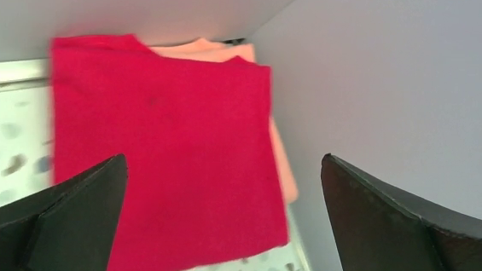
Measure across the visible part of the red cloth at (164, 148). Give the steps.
True size ≈ 21.7 cm
Opposite edges: (154, 54), (178, 270)
Size in the image = sqrt((178 - 154)^2 + (270 - 54)^2) = 217 px
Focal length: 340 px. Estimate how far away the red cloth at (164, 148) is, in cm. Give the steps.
Depth = focal length * true size / size in the image = 340 * 21.7 / 217 = 34.0 cm
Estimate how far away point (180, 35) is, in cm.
41.0
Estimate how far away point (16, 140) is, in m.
0.298
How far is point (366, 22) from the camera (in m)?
0.360
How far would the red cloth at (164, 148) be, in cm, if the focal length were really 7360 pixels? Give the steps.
Depth = focal length * true size / size in the image = 7360 * 21.7 / 217 = 736.0 cm
